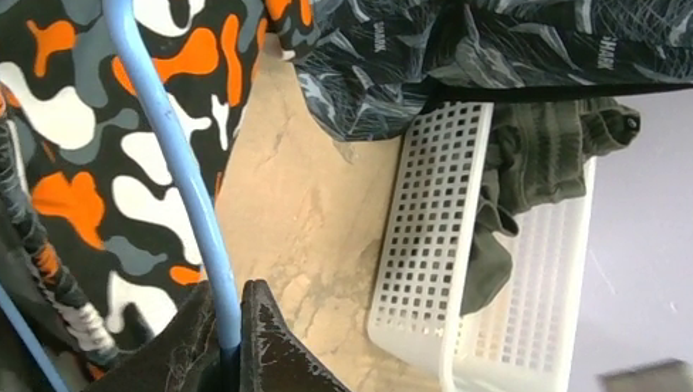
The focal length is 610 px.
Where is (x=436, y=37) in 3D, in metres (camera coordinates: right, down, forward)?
(0.062, -0.112, 0.444)

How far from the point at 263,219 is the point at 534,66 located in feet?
0.706

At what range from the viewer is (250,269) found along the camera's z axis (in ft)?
1.474

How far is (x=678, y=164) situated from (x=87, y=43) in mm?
685

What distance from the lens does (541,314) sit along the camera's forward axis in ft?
2.269

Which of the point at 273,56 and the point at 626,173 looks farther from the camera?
the point at 626,173

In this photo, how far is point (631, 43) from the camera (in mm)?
360

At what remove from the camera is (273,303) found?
12.5 cm

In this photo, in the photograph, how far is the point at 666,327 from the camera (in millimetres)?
731

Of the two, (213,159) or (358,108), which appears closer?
(213,159)

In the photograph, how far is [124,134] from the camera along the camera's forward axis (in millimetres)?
302

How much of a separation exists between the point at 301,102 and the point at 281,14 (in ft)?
0.426

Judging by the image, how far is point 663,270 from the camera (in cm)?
74.1

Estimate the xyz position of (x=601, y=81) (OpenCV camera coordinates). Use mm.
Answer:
(155, -71, 398)

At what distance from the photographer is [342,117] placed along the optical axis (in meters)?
0.497

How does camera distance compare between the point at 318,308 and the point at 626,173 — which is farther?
the point at 626,173

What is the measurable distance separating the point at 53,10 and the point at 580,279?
595 mm
